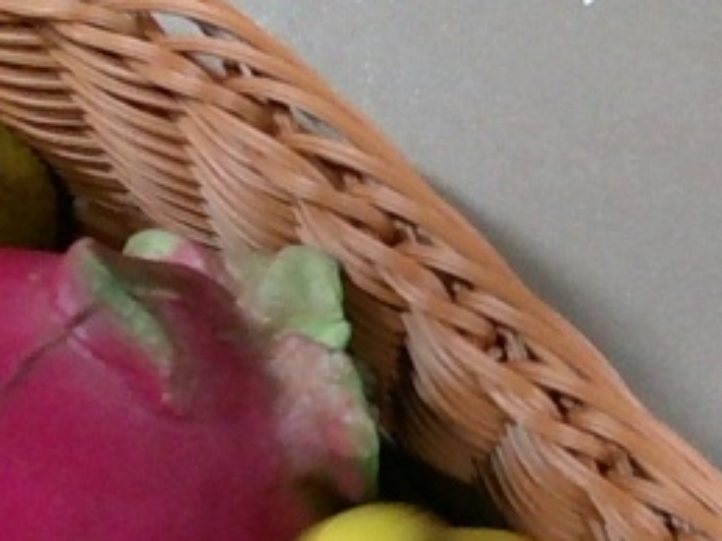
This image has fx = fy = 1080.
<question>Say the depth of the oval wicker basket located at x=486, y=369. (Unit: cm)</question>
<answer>Around 16 centimeters.</answer>
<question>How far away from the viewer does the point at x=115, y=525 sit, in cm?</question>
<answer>The depth is 14 centimeters.</answer>
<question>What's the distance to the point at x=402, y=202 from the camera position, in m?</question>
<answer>That's 0.17 meters.</answer>
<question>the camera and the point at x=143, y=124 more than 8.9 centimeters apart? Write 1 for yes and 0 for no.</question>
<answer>1</answer>
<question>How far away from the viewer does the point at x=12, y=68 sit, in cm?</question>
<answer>Its depth is about 20 centimeters.</answer>
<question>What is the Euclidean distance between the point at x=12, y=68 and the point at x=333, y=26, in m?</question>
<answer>I get 0.07 meters.</answer>
